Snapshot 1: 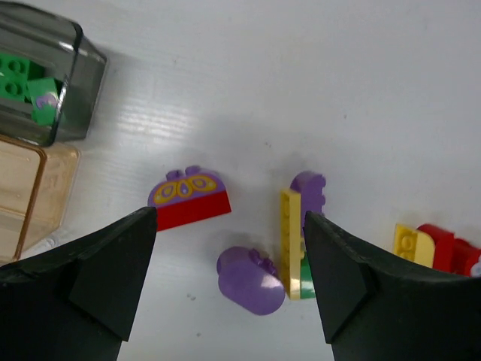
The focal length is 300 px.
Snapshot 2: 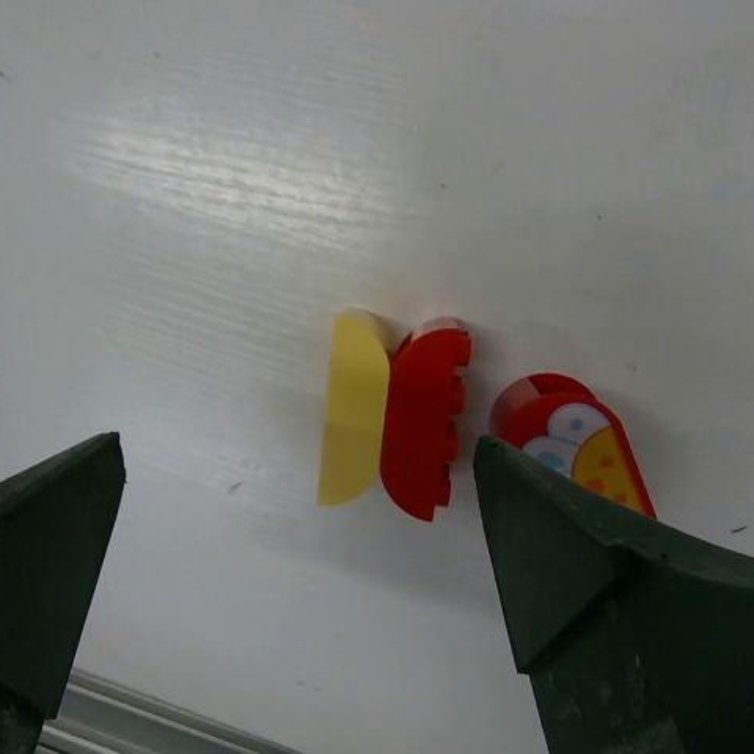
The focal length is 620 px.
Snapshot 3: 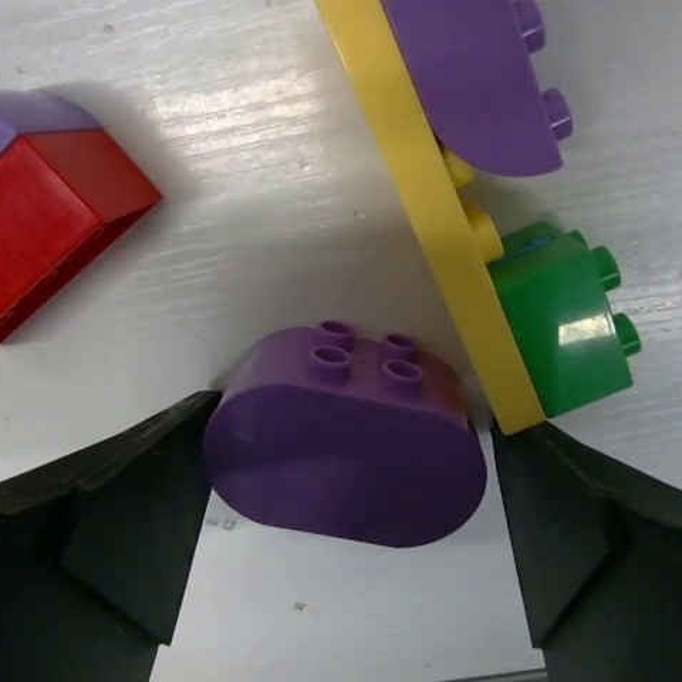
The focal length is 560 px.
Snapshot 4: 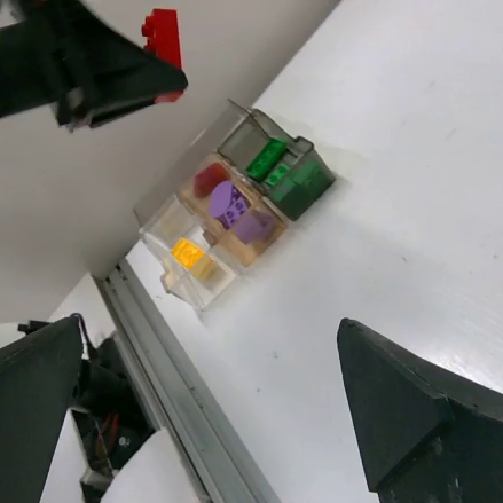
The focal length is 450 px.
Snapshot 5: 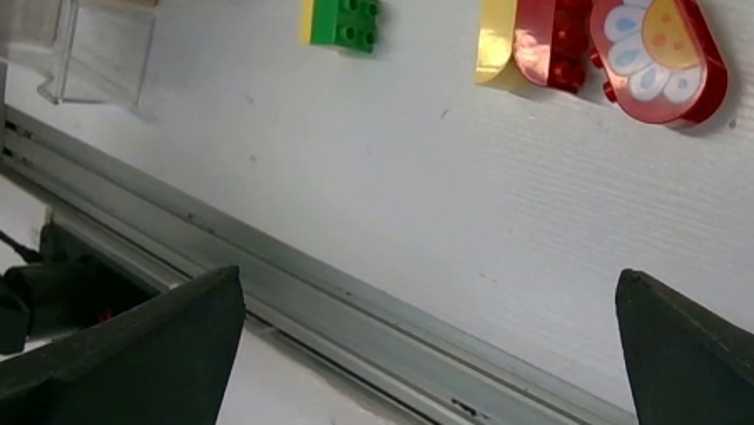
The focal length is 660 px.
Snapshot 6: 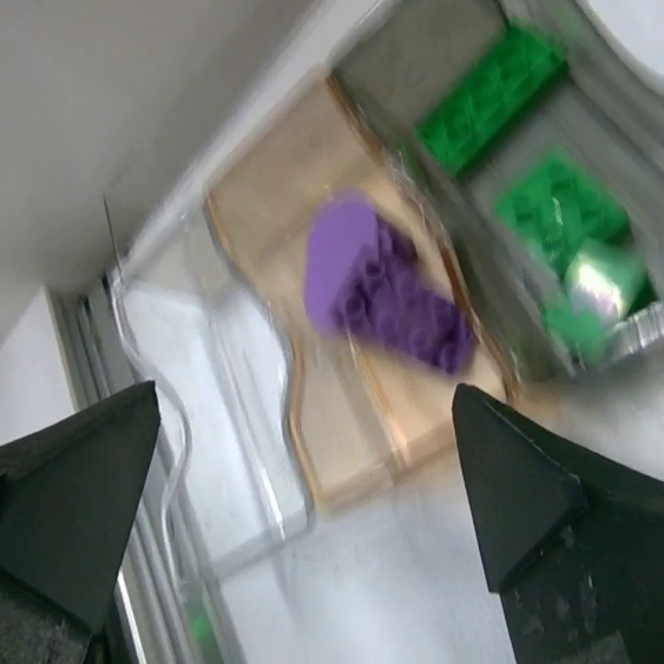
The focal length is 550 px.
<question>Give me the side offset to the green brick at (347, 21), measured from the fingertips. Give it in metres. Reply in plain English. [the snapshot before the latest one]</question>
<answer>Estimate: 0.054 meters left.</answer>
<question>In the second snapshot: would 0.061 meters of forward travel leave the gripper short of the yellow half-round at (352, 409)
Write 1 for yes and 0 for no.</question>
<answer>0</answer>
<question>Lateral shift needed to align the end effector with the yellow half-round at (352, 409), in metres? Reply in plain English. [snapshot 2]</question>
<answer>0.016 meters right to line up with the yellow half-round at (352, 409).</answer>
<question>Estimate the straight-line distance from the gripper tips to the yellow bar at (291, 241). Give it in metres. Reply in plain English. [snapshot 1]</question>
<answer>I'd put it at 0.120 meters.</answer>
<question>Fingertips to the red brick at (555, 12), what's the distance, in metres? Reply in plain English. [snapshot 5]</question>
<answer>I'd put it at 0.169 meters.</answer>
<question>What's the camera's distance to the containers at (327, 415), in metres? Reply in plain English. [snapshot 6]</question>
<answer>That's 0.261 meters.</answer>
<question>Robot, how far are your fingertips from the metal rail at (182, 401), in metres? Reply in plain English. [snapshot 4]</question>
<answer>Around 0.407 meters to the metal rail at (182, 401).</answer>
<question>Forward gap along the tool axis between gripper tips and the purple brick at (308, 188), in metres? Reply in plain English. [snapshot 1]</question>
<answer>About 0.073 meters along the axis.</answer>
